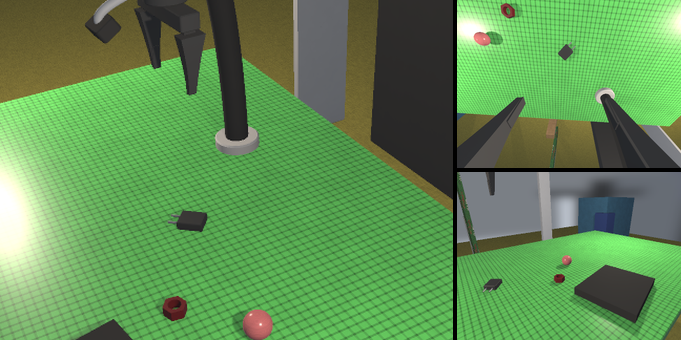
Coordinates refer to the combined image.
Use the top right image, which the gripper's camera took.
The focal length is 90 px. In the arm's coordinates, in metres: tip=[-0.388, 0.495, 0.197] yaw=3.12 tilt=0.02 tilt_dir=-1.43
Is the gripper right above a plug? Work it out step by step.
Plug: pixel (566, 51)
Spot straight below the gripper: (568, 53)
Offset right in the image ≈ -0.010 m
Offset up in the image ≈ 0.005 m
Image right, in the arm's axes = (cos(yaw), sin(yaw)) = (cos(3.12), sin(3.12)) = (-1.000, 0.022)
Image up, in the arm's axes = (-sin(yaw), cos(yaw)) = (-0.022, -1.000)
Move = offset right * image right + offset up * image up = -0.010 * (-1.000, 0.022) + 0.005 * (-0.022, -1.000) = (0.010, -0.005) m
New position = tip + move = (-0.388, 0.495) + (0.010, -0.005) = (-0.378, 0.490) m
Distance to move = sqrt(0.010^2 + (-0.005)^2) = 0.011 m
Lined up (within 0.02 m)? 0.011 < 0.02, so yes
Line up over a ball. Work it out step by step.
Ball: pixel (482, 38)
Spot straight below the gripper: (568, 53)
Offset right in the image ≈ -0.282 m
Offset up in the image ≈ 0.051 m
Image right, in the arm's axes = (cos(yaw), sin(yaw)) = (cos(3.12), sin(3.12)) = (-1.000, 0.022)
Image up, in the arm's axes = (-sin(yaw), cos(yaw)) = (-0.022, -1.000)
Move = offset right * image right + offset up * image up = -0.282 * (-1.000, 0.022) + 0.051 * (-0.022, -1.000) = (0.281, -0.057) m
New position = tip + move = (-0.388, 0.495) + (0.281, -0.057) = (-0.107, 0.438) m
Distance to move = sqrt(0.281^2 + (-0.057)^2) = 0.287 m
Lined up to begin with (within 0.02 m)? 0.287 >= 0.02, so no
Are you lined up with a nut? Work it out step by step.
Nut: pixel (504, 12)
Spot straight below the gripper: (568, 53)
Offset right in the image ≈ -0.197 m
Offset up in the image ≈ 0.121 m
Image right, in the arm's axes = (cos(yaw), sin(yaw)) = (cos(3.12), sin(3.12)) = (-1.000, 0.022)
Image up, in the arm's axes = (-sin(yaw), cos(yaw)) = (-0.022, -1.000)
Move = offset right * image right + offset up * image up = -0.197 * (-1.000, 0.022) + 0.121 * (-0.022, -1.000) = (0.194, -0.125) m
New position = tip + move = (-0.388, 0.495) + (0.194, -0.125) = (-0.194, 0.370) m
Distance to move = sqrt(0.194^2 + (-0.125)^2) = 0.231 m
Lined up (within 0.02 m)? 0.231 >= 0.02, so no
